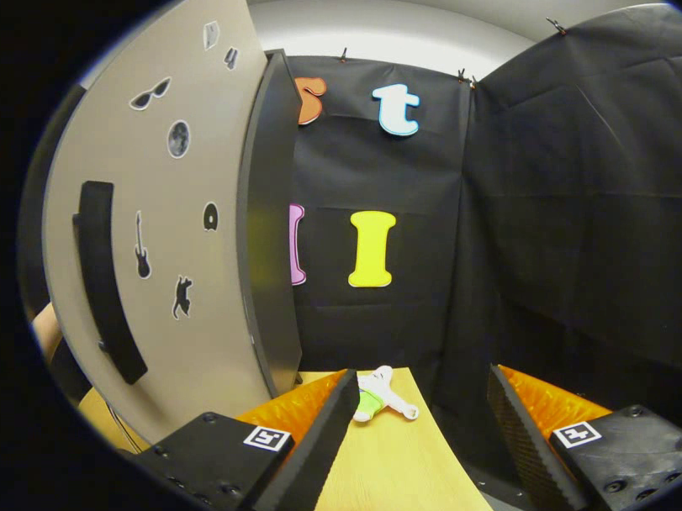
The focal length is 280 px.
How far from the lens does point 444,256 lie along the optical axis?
2.950ft

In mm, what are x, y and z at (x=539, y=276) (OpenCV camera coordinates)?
(490, 63, 534)

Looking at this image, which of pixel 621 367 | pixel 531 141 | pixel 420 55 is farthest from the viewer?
pixel 420 55

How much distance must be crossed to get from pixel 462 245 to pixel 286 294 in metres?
0.610

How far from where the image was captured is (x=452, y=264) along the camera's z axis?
0.906m

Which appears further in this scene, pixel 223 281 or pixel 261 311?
pixel 261 311

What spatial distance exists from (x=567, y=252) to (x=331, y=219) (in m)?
0.686

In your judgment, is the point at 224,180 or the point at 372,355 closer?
the point at 224,180

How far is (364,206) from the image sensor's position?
0.858 m

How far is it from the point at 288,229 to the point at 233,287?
325mm

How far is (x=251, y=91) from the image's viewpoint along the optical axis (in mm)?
345

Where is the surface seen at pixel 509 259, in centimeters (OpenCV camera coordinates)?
(47.2, 1.4, 64.9)

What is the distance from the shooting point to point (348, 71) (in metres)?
0.788

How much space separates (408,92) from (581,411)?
1078mm

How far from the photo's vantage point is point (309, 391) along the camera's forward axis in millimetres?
122

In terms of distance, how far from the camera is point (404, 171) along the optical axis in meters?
0.851

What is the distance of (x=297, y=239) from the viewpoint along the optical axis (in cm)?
85.2

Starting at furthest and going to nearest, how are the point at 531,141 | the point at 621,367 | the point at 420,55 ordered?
the point at 420,55, the point at 531,141, the point at 621,367

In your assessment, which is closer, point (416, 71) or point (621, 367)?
point (621, 367)

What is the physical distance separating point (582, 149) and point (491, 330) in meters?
0.672

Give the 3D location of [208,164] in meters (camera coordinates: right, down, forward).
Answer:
(-0.171, -0.121, 0.287)

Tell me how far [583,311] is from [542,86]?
0.703 m

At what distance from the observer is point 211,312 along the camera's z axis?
31.0 cm
